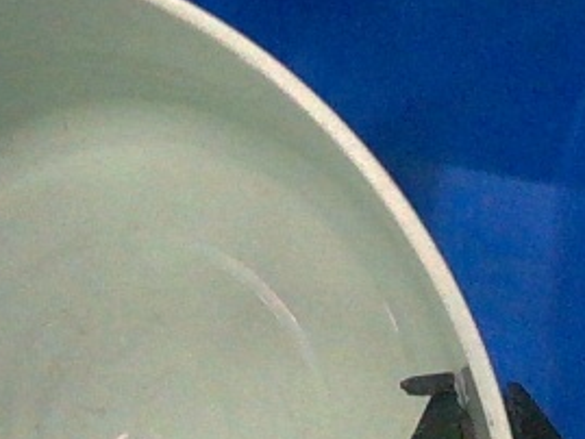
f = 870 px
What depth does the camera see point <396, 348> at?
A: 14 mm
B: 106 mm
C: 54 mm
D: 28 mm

B

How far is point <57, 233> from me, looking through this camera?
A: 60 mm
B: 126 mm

B

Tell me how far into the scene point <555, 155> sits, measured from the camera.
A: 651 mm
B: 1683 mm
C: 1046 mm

A

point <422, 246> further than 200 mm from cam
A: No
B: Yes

A

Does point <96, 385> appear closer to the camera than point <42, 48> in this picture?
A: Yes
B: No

B

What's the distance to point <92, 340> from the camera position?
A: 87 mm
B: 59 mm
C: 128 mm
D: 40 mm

C

